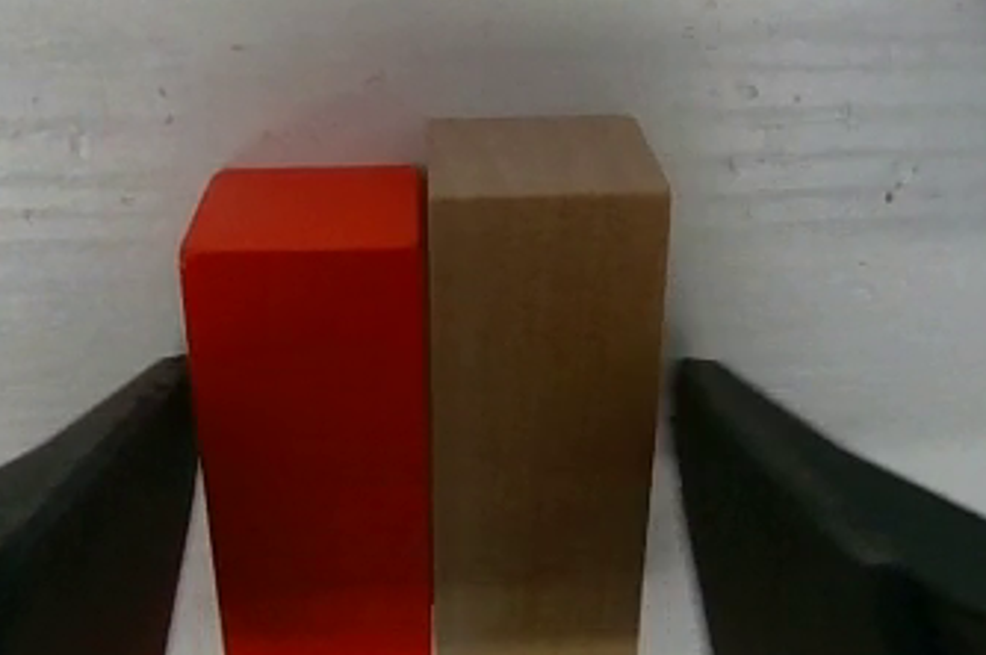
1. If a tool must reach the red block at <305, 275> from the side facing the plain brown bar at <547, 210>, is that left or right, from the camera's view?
right
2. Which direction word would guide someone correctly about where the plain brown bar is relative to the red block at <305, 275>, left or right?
right
